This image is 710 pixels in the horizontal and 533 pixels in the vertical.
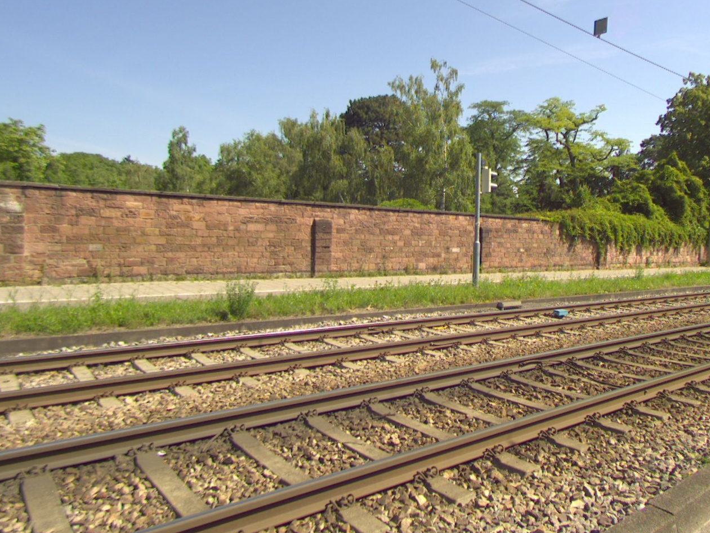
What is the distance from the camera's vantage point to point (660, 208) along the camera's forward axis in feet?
93.8

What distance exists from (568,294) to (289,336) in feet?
26.8

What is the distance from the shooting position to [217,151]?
69278 millimetres

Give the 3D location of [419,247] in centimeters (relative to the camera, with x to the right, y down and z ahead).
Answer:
(213, -62, 1831)

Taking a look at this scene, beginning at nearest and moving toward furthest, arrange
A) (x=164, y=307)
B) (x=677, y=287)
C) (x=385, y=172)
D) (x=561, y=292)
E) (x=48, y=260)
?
(x=164, y=307) < (x=48, y=260) < (x=561, y=292) < (x=677, y=287) < (x=385, y=172)

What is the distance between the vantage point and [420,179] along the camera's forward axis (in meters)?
40.4

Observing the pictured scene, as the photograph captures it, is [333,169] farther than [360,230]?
Yes

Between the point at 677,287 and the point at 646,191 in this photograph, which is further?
the point at 646,191

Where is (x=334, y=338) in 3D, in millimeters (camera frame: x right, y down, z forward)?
(-293, 1020, 8321)

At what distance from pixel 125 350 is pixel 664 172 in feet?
105

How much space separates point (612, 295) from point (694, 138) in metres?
48.6

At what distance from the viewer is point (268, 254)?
50.2ft

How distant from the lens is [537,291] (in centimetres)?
1309

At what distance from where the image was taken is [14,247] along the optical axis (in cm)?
1209

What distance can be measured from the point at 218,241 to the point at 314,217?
9.30ft

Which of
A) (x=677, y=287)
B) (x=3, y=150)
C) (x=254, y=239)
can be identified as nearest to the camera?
(x=254, y=239)

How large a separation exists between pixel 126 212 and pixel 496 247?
12.7m

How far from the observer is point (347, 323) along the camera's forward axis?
370 inches

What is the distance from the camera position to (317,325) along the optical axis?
9200 millimetres

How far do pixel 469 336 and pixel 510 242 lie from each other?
13554 mm

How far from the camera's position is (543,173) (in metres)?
46.9

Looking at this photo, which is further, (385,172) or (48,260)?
(385,172)

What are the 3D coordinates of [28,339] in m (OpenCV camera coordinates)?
(-3.86, 0.83, 7.13)
